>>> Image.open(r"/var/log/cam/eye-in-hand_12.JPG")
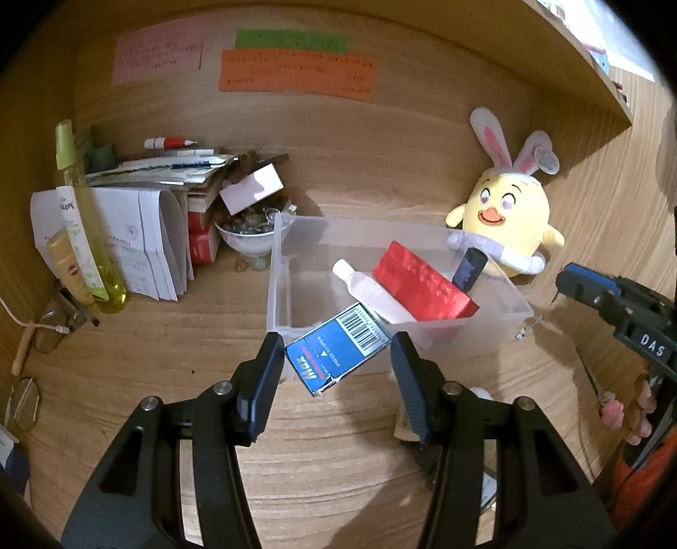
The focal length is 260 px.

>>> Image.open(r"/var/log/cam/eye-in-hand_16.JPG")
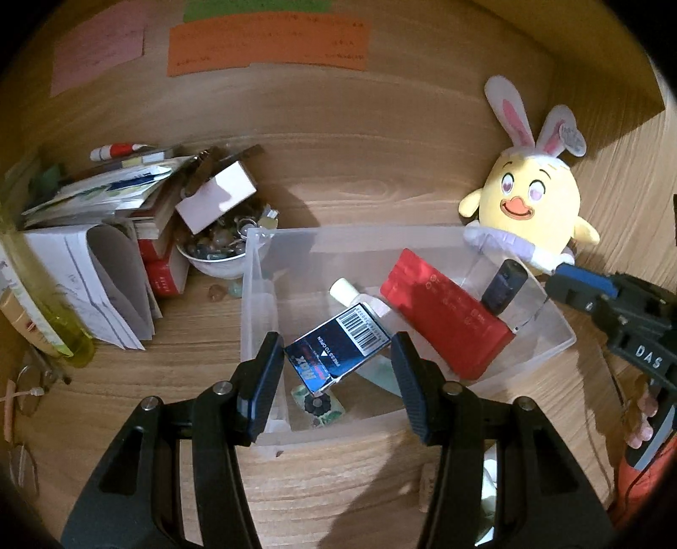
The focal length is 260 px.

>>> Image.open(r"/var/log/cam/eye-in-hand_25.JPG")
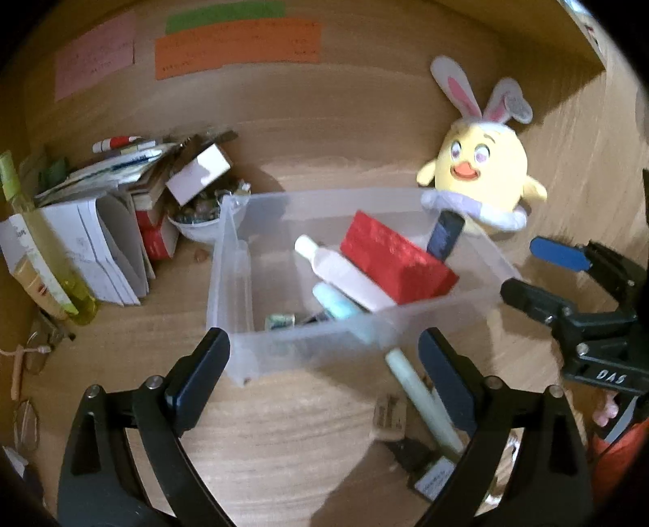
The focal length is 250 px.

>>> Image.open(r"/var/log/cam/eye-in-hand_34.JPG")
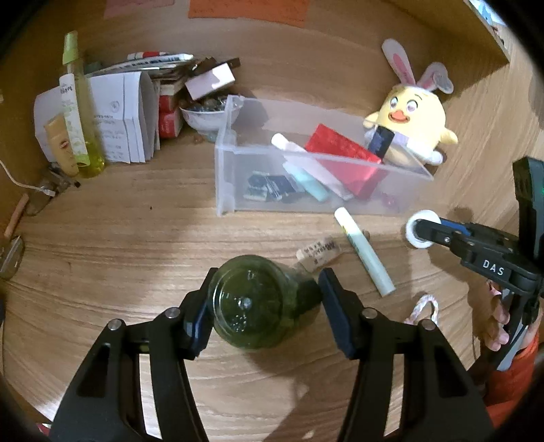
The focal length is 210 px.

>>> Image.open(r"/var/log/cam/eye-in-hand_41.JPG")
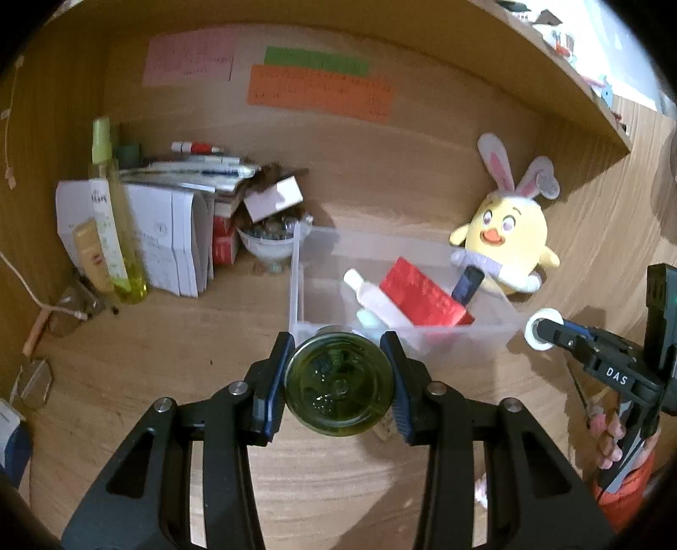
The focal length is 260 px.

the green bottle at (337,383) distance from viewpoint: 92 millimeters
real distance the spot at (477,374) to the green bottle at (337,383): 258 millimeters
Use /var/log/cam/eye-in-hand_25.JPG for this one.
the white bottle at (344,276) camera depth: 250 millimeters
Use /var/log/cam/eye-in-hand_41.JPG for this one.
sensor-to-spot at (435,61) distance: 276 millimeters
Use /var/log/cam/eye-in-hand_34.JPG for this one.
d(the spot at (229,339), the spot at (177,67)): 305 millimeters
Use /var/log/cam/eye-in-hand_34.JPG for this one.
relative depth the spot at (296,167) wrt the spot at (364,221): -61 millimeters
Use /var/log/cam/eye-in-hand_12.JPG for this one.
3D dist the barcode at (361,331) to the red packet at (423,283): 174 millimeters
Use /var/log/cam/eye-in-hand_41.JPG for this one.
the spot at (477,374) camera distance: 267 millimeters
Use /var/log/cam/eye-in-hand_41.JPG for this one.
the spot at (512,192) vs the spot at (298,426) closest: the spot at (298,426)
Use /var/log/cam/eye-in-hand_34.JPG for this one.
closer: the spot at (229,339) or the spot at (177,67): the spot at (229,339)
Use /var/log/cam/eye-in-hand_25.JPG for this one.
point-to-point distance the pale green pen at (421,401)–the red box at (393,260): 136 millimeters
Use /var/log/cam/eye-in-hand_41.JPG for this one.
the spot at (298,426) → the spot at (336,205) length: 329 millimeters
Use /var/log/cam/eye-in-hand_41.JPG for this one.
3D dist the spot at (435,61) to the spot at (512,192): 253 millimeters
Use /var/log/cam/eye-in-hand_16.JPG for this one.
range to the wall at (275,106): 225 millimeters
